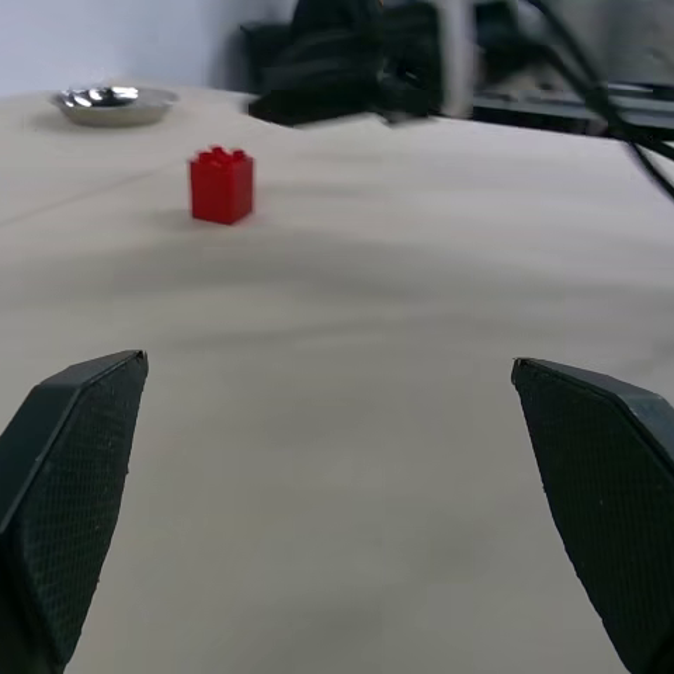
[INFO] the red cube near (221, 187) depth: 14.0in.
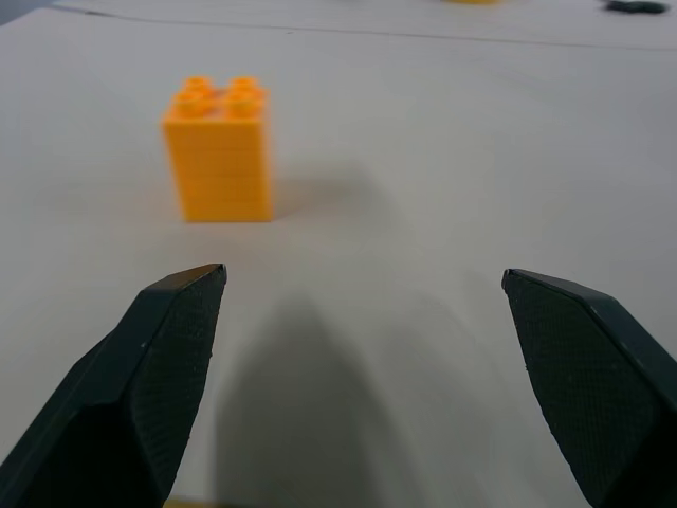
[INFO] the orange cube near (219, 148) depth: 5.3in.
